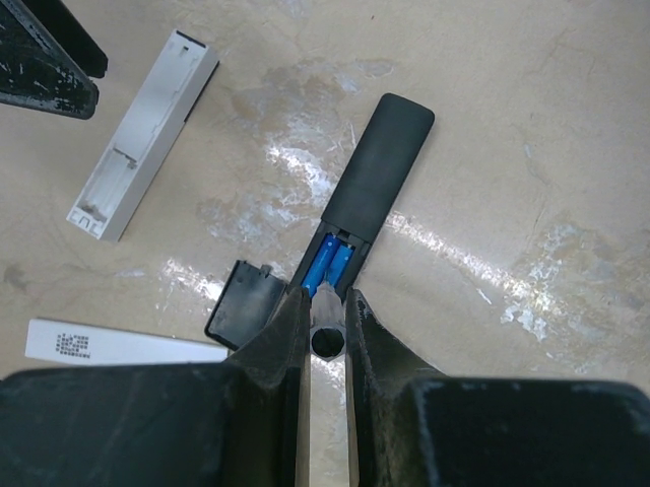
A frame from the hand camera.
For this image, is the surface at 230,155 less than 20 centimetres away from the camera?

No

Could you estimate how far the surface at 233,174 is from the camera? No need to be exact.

About 28 centimetres

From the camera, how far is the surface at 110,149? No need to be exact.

About 27 centimetres

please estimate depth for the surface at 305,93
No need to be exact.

About 28 centimetres

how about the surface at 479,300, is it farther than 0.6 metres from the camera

No

